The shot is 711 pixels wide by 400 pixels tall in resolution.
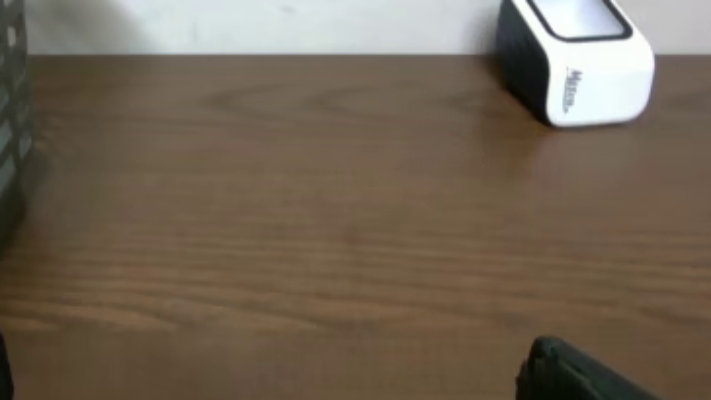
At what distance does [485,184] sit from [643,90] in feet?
0.572

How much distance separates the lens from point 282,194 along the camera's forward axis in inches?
16.71

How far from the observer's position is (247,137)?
482 millimetres

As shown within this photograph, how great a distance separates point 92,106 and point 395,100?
0.844ft

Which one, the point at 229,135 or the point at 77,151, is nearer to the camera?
the point at 77,151

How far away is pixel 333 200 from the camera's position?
0.425 metres

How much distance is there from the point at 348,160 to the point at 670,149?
24.5cm

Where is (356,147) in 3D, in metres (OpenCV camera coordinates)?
(-0.001, -0.040, 0.482)

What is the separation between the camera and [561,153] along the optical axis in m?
0.495

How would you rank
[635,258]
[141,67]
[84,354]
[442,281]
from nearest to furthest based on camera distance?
[84,354]
[442,281]
[635,258]
[141,67]

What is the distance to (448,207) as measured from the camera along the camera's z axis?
427mm

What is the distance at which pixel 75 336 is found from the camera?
1.016 ft

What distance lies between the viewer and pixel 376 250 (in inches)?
15.19

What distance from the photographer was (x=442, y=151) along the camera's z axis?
486 millimetres

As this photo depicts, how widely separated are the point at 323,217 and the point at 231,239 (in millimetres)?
61

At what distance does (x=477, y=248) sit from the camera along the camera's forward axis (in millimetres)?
396

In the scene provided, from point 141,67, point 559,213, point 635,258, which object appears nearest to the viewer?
point 635,258

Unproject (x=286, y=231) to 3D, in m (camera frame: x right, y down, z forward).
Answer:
(-0.044, 0.019, 0.394)

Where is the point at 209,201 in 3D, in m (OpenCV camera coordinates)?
(-0.096, 0.001, 0.412)

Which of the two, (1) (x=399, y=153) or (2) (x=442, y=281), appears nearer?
(2) (x=442, y=281)

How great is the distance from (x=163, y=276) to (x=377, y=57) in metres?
0.351

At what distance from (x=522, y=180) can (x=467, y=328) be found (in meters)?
0.154

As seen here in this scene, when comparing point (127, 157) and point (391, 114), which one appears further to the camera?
point (391, 114)
